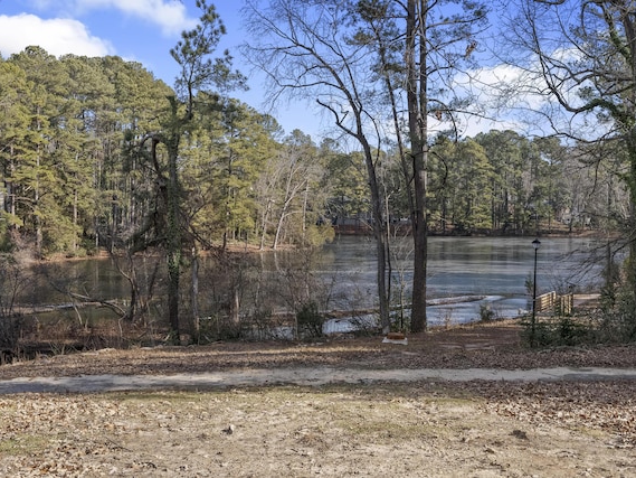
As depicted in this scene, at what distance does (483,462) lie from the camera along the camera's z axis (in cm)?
479

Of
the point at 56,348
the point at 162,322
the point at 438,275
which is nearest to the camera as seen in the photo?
the point at 56,348

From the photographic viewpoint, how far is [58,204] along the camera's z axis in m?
43.5

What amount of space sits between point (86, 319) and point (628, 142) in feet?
62.6

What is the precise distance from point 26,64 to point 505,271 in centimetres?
3808

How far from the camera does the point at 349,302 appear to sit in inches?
856

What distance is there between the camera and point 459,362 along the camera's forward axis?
408 inches

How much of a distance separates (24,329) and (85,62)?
3860 centimetres

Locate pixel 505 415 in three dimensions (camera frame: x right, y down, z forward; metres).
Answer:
(2.15, 2.02, 6.40)

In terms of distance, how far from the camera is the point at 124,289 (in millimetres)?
28323

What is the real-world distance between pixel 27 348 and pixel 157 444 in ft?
51.6

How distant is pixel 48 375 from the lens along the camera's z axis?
983 centimetres

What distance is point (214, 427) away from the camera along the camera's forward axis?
19.9 ft

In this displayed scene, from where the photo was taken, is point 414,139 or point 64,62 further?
point 64,62

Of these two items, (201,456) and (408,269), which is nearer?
(201,456)

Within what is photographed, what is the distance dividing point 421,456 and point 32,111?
42.9 metres

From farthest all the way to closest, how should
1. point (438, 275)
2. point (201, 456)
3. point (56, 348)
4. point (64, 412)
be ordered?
point (438, 275)
point (56, 348)
point (64, 412)
point (201, 456)

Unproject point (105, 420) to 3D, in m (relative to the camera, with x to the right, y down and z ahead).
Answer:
(-2.40, 2.04, 6.30)

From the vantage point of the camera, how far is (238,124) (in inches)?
1707

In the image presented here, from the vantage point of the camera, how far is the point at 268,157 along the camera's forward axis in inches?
1915

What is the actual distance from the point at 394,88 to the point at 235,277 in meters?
9.19

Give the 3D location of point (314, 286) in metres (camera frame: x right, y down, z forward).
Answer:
(-0.12, 1.68, 19.92)
